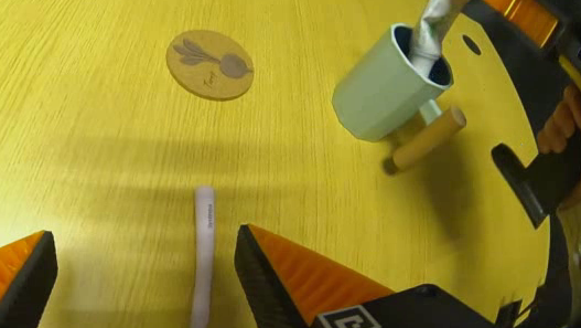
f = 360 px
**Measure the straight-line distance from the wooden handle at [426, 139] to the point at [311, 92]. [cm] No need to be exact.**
11 centimetres

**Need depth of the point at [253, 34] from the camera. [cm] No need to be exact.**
31 centimetres

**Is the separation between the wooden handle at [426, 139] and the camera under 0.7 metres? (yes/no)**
yes

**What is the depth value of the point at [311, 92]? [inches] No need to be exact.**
12 inches

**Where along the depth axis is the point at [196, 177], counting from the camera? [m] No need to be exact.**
0.22 metres

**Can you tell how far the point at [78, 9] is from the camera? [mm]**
222 millimetres

